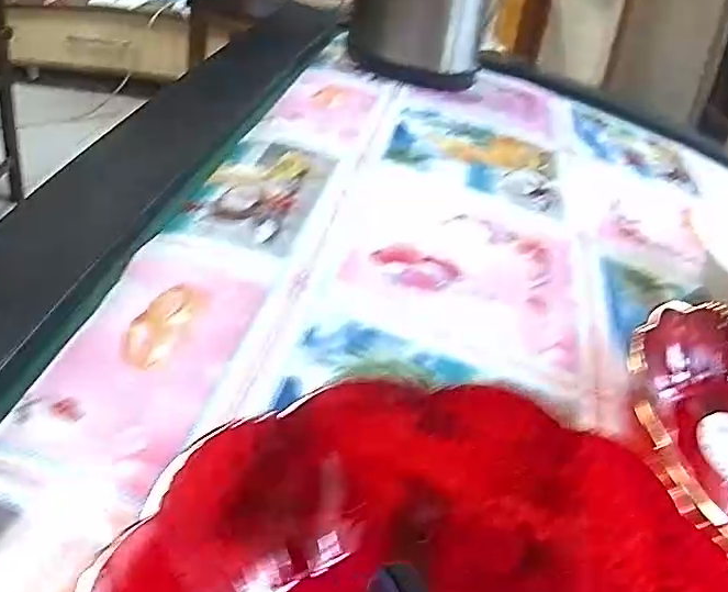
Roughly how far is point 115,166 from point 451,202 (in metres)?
0.199

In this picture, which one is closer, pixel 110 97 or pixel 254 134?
pixel 254 134

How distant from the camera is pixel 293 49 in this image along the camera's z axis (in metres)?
0.582

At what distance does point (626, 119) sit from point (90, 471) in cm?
64.6

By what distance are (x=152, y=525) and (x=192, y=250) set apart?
181mm

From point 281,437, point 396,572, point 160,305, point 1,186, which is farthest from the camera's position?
point 1,186

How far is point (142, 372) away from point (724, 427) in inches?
11.06

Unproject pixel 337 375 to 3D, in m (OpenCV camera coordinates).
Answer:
(-0.010, 0.031, 0.270)

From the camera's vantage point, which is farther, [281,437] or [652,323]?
[652,323]

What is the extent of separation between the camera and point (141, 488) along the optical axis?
0.666 ft

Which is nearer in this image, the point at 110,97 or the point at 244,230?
the point at 244,230

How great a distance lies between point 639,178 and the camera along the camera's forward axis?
53.6 cm

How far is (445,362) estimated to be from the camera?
11.55 inches

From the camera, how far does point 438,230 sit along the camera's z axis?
0.380m

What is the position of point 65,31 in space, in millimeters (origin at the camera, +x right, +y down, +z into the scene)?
(-974, -967, 2093)

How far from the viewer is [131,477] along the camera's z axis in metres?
0.206

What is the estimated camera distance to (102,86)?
7.317ft

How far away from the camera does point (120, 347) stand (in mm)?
251

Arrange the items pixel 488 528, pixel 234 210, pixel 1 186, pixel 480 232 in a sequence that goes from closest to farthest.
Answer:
pixel 488 528 → pixel 234 210 → pixel 480 232 → pixel 1 186

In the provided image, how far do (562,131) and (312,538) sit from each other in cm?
48.0

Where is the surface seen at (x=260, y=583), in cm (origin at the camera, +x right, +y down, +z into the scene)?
(-2.6, 8.0, 17.7)

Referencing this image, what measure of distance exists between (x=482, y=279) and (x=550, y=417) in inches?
5.63

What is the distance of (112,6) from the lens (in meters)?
2.041
